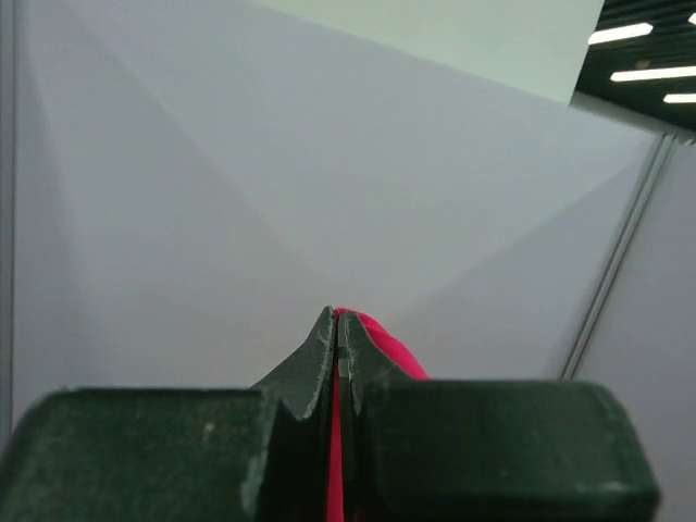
<question>Let me know the depth of the spot at pixel (344,259). (in meters)</question>
<answer>0.821 meters.</answer>
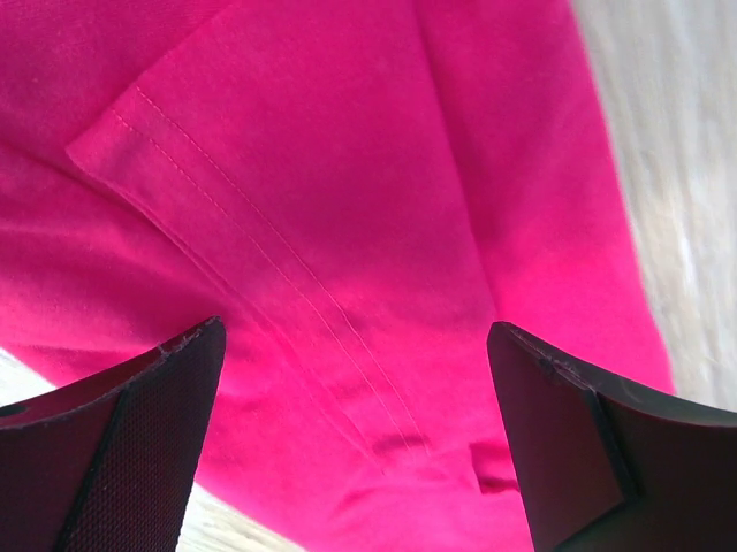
<question>Let me know the depth of the spot at pixel (506,343). (in meters)</question>
<answer>0.137 meters.</answer>
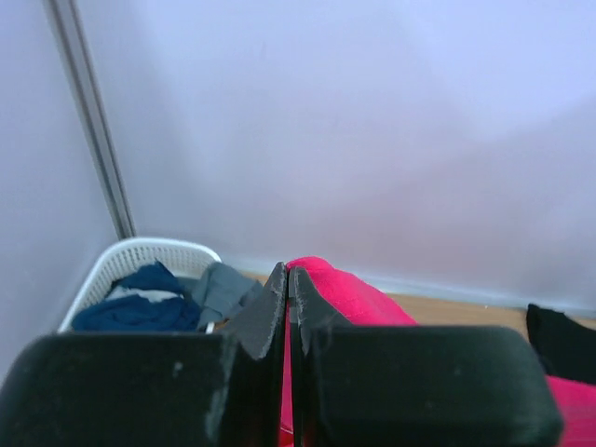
<question>Let me know the depth of the spot at pixel (264,40). (in meters)</question>
<answer>0.504 meters.</answer>
